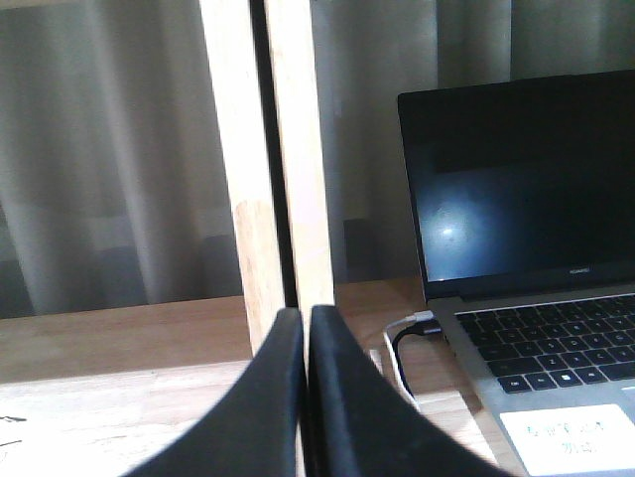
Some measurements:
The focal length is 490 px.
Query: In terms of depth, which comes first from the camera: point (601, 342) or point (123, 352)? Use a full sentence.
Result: For point (601, 342) versus point (123, 352), closer to the camera is point (601, 342).
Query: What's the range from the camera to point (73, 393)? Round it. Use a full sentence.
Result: From where the picture was taken, point (73, 393) is about 42cm away.
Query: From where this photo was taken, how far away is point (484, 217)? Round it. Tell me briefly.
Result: The camera's distance to point (484, 217) comes out to 49cm.
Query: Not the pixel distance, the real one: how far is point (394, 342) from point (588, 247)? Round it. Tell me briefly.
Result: From point (394, 342) to point (588, 247) it is 23cm.
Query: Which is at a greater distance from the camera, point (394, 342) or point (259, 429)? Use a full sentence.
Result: Of the pair point (394, 342) and point (259, 429), the one farther out is point (394, 342).
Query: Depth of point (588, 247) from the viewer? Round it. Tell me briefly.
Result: The range from the camera to point (588, 247) is 49cm.
